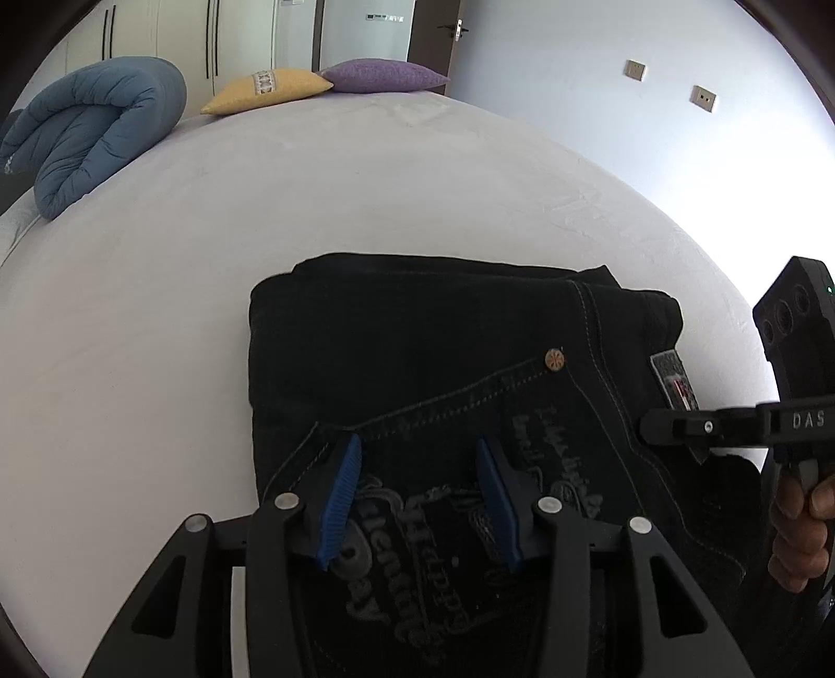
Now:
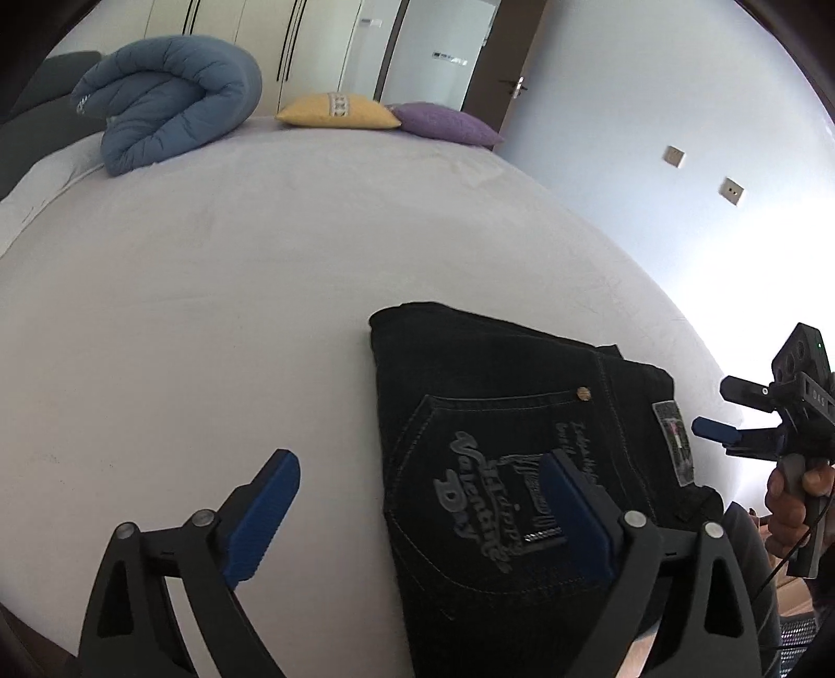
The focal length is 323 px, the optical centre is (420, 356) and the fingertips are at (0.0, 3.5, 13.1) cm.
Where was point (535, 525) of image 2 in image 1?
[489, 584]
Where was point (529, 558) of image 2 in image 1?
[477, 633]
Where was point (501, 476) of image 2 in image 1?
[428, 519]
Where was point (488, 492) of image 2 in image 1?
[407, 543]
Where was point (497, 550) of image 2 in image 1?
[422, 631]
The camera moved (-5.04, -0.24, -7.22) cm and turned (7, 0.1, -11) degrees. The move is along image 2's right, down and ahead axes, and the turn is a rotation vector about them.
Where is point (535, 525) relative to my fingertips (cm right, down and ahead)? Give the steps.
Same point in image 1: (489, 584)
Lens distortion: too large to triangulate
Depth ≈ 13.8 cm
Right of the camera ≈ 5.8 cm
Down from the camera ≈ 8.5 cm
Offset = (right, down, depth) − fingertips = (5.8, 8.5, 13.8) − (0.0, 3.5, 13.1) = (5.8, 5.0, 0.7) cm
Would the fingertips close on that exact spot? no
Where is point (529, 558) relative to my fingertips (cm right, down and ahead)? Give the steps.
Same point in image 1: (477, 633)
Lens distortion: too large to triangulate
Depth ≈ 12.6 cm
Right of the camera ≈ 5.3 cm
Down from the camera ≈ 9.7 cm
Offset = (right, down, depth) − fingertips = (5.3, 9.7, 12.6) − (0.0, 3.5, 13.1) = (5.3, 6.2, -0.5) cm
Would the fingertips close on that exact spot? no
